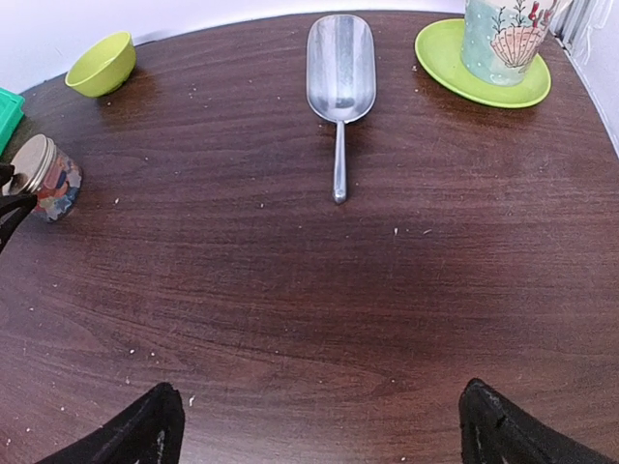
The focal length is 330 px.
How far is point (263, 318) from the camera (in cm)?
22.5
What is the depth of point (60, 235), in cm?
28.7
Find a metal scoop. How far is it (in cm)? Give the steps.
Pixel: (340, 77)
Endpoints: (311, 109), (370, 109)
Size in the image = 370 - 311 = 59 px
Physical size ~ 4.8 cm
Distance = focal length * physical size / size in the image = 330 * 4.8 / 59 = 26.8 cm
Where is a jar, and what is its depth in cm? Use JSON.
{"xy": [46, 179], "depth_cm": 25.9}
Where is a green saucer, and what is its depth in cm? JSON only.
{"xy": [455, 67], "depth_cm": 29.3}
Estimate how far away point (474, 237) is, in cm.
22.6
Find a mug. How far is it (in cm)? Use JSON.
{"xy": [503, 34], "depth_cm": 21.9}
